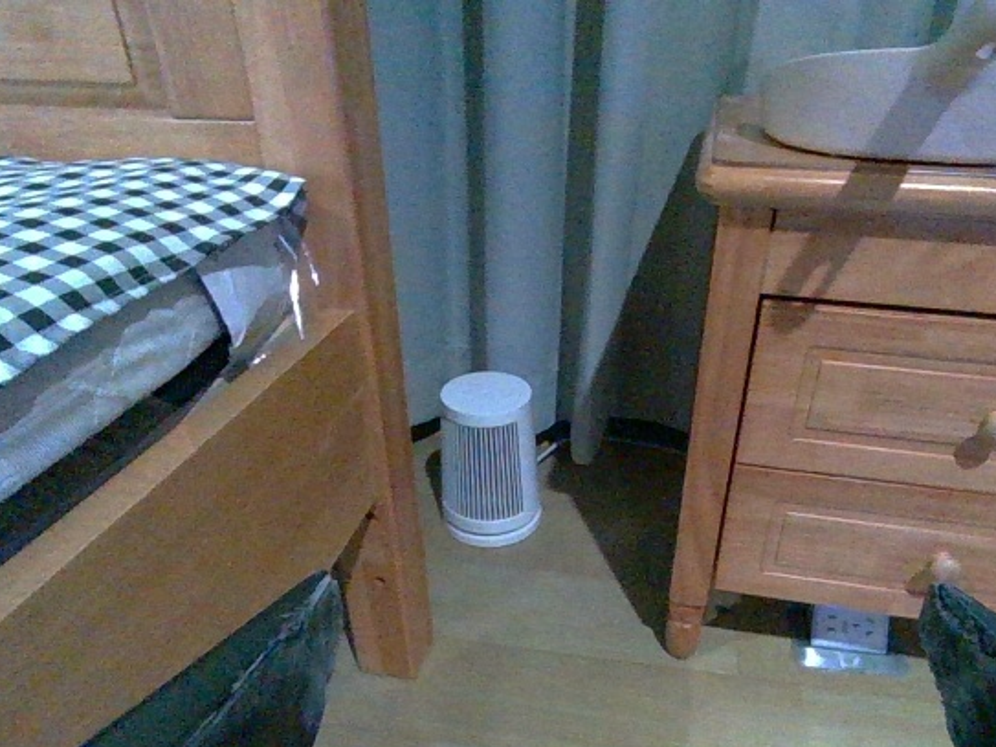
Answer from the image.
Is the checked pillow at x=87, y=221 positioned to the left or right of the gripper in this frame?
left
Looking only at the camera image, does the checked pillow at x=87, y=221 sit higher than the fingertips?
yes
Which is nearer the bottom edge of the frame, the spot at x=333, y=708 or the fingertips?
the spot at x=333, y=708
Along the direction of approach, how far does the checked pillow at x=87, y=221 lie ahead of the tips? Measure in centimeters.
26.3
